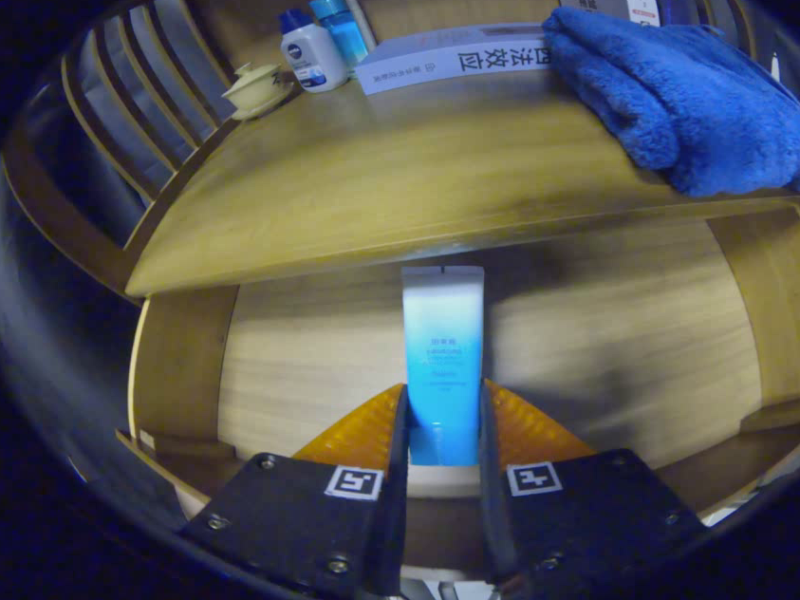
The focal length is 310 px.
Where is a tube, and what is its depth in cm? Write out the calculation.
Pixel: (443, 289)
Edge pixels: (407, 365), (480, 365)
Size in pixels = 480 − 407 = 73 px
Real size ≈ 3.2 cm
Depth = focal length × real size ÷ size in pixels = 310 × 3.2 ÷ 73 = 13.6 cm
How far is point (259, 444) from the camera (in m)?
0.189
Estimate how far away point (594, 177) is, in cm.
11.9
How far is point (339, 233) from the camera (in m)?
0.131
